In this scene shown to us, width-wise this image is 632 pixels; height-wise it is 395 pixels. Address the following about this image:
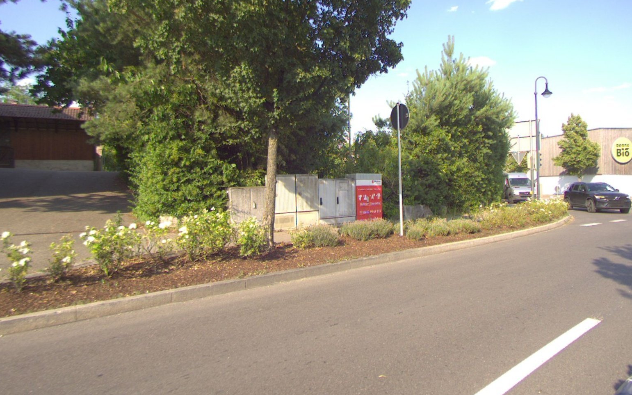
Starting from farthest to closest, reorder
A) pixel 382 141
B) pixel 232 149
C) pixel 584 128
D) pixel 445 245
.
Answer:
pixel 584 128 → pixel 382 141 → pixel 232 149 → pixel 445 245

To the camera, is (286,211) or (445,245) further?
(286,211)

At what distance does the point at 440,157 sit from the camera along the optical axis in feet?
50.5

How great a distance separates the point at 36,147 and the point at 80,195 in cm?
2416

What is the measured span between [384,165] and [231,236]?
398 inches

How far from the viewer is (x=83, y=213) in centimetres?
1140

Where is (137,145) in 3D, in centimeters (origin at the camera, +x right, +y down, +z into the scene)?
(-442, -124, 1001)

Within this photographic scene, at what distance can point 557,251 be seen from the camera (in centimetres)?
875

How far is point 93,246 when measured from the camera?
479 centimetres

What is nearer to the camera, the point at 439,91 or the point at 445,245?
the point at 445,245

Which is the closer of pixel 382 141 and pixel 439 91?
pixel 439 91

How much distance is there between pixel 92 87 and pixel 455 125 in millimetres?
12728

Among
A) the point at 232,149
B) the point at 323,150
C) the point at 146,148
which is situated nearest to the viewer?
the point at 146,148

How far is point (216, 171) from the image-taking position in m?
10.0

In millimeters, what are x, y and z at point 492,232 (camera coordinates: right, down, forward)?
(4591, 873, 10661)

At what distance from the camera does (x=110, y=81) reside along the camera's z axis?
8.72m

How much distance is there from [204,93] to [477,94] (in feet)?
46.7

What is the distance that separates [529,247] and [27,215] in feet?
41.0

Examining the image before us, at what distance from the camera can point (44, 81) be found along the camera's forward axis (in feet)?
48.9

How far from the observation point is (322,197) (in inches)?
452

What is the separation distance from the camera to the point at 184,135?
9913 mm

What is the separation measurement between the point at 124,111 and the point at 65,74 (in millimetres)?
8597

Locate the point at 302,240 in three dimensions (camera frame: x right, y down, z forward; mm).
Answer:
(-259, 775, 7726)
